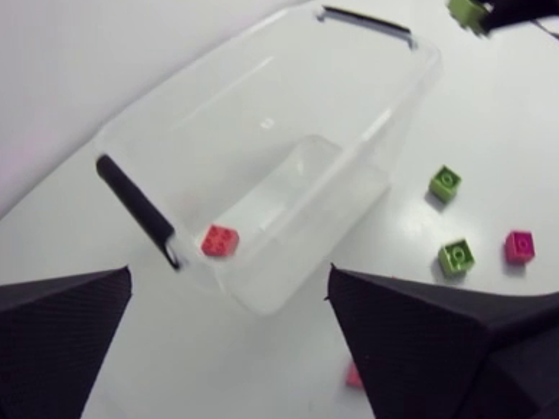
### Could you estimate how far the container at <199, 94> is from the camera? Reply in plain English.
From the viewpoint of this photo, the container at <199, 94> is 11.6 inches away.

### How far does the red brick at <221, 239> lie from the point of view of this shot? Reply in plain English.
Looking through the camera, the red brick at <221, 239> is about 13.8 inches away.

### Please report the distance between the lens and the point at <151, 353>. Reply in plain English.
Looking through the camera, the point at <151, 353> is about 12.0 inches away.

